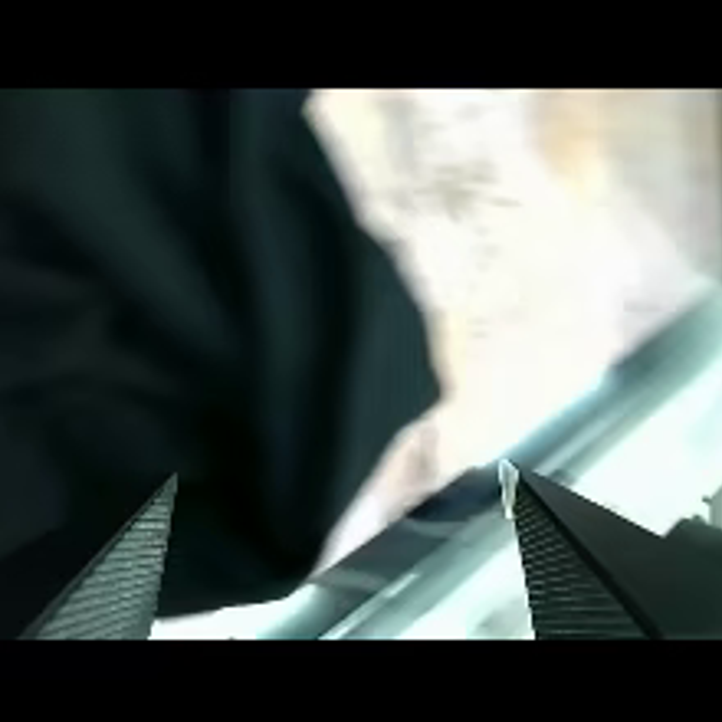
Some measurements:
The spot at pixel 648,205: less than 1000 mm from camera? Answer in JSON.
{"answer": true}

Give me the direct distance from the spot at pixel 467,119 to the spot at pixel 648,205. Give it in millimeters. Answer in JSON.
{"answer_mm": 242}

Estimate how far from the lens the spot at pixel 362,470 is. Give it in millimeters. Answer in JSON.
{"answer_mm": 507}

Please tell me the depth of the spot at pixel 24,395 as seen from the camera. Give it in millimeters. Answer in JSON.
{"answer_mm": 351}

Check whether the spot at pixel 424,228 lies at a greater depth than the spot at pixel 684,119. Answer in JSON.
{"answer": false}

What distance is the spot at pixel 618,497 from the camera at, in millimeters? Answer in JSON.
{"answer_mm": 723}

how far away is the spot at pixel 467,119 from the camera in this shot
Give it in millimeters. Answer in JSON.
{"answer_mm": 507}

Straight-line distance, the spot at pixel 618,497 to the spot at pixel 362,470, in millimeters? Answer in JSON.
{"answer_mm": 322}

